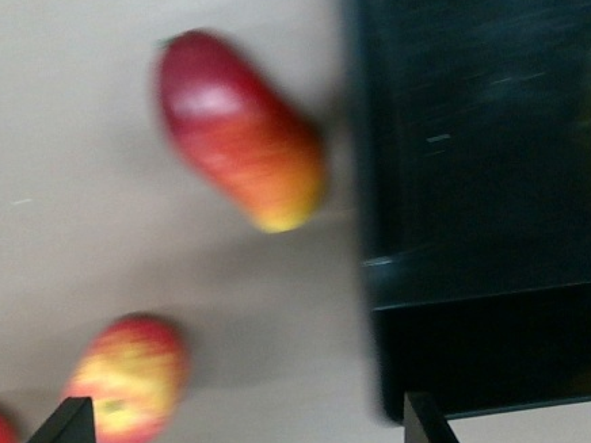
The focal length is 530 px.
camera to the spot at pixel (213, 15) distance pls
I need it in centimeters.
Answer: Approximately 29.1 cm
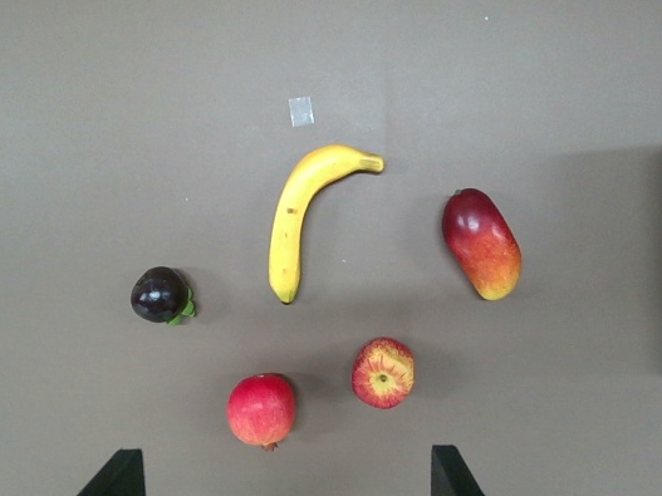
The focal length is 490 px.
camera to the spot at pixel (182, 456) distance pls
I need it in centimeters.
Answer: Approximately 59.6 cm
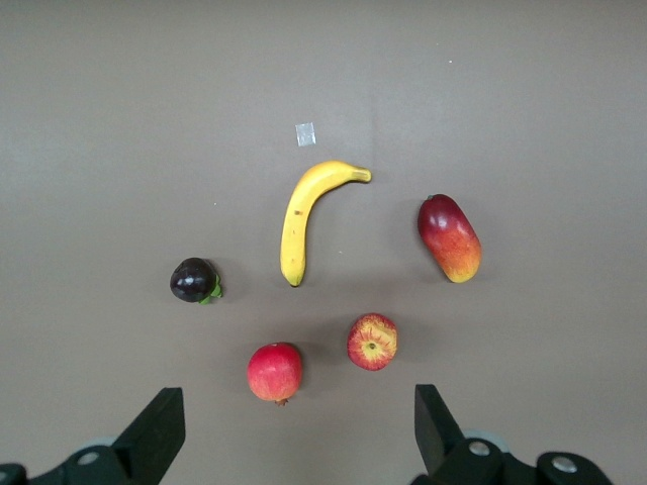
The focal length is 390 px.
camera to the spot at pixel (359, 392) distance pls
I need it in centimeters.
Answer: Approximately 58.9 cm
